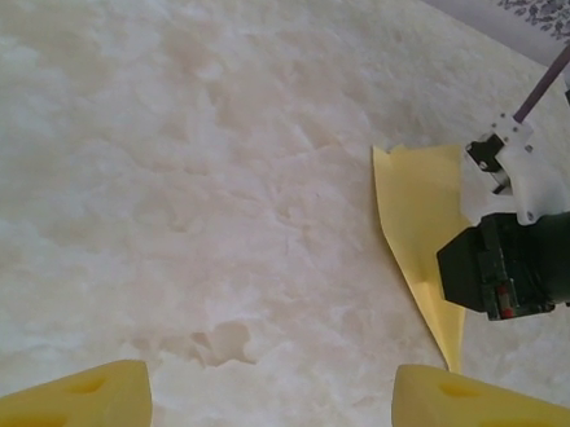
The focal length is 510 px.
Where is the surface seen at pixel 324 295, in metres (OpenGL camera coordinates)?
(0.028, -0.060, -0.374)

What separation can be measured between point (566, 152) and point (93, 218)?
64.0cm

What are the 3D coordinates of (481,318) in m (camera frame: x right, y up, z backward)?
(0.176, -0.094, -0.463)

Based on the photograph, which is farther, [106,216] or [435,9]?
[435,9]

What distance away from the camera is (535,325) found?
0.507 m

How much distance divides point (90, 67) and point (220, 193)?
121 mm

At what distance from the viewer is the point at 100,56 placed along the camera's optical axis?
33.9 centimetres

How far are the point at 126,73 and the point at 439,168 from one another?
12.02 inches

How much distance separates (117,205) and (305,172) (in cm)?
15.6

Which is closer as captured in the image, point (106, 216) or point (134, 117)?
point (106, 216)

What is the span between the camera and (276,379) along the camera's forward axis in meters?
0.327

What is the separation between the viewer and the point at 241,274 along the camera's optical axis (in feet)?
1.118

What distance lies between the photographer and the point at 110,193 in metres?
0.310

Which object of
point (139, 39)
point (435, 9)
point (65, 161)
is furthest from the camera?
point (435, 9)

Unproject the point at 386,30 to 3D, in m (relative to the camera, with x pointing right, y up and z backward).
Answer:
(0.111, 0.200, -0.554)

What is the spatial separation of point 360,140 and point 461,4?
0.331 m

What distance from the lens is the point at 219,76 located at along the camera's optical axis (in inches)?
15.47

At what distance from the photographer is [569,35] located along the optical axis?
73.8 cm

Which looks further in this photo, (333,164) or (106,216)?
(333,164)

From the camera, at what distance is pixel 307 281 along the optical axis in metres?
0.370

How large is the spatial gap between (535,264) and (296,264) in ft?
0.513

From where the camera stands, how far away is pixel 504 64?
69.1cm

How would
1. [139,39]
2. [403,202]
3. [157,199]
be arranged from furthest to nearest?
[403,202] > [139,39] > [157,199]
